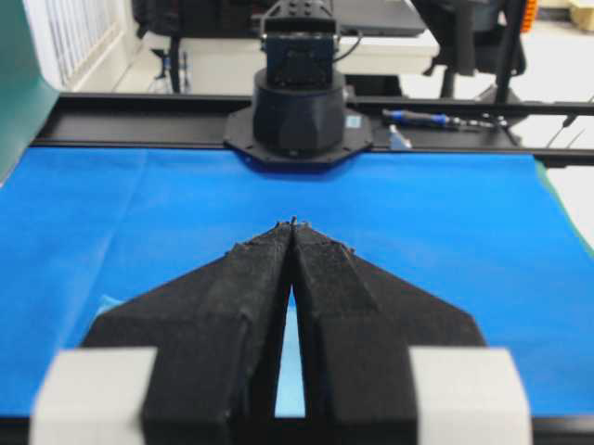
### I'd like to know which is nearer the camera: point (155, 17) or point (369, 173).
a) point (155, 17) b) point (369, 173)
b)

### Any idea how far point (567, 222) is from point (400, 54)?
a) 57.6cm b) 28.6cm c) 81.8cm d) 40.6cm
c)

### What's the depth to point (417, 143)?
a) 39.2cm b) 85.0cm c) 399.1cm d) 184.2cm
b)

### What is the distance between the camera and point (400, 54)?
a) 201.1cm b) 139.0cm
b)

### Depth reading at point (455, 143)?
a) 85.1cm b) 50.5cm
a)

### Given point (567, 222) and point (148, 138), return the one farther from the camera.
a) point (567, 222) b) point (148, 138)
b)

### Judging from the image, how far is point (455, 143) from point (148, 138)?
a) 9.5cm b) 20.5cm c) 4.4cm d) 44.2cm
d)

### Point (369, 173) to point (417, 143), how far?
a) 12.8cm b) 22.6cm
a)

